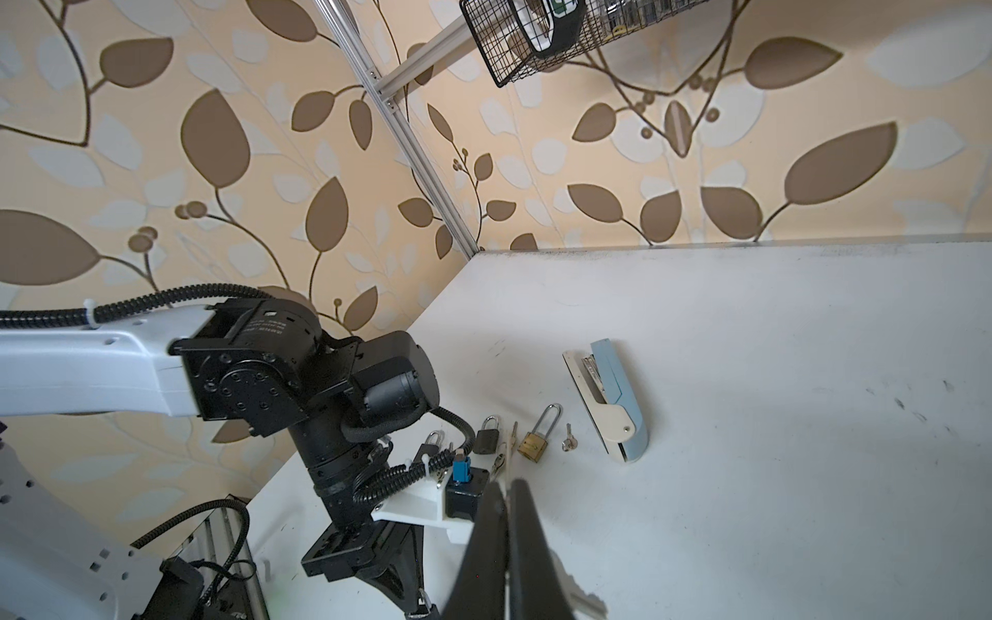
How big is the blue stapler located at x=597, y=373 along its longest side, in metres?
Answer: 0.13 metres
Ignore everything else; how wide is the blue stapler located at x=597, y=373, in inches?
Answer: 2 inches
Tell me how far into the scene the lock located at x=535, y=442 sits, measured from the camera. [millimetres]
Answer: 424 millimetres
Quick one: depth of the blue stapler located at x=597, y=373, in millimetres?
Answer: 434 millimetres
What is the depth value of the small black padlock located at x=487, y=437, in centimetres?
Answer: 47 centimetres
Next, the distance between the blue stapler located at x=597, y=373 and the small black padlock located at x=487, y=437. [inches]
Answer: 7 inches
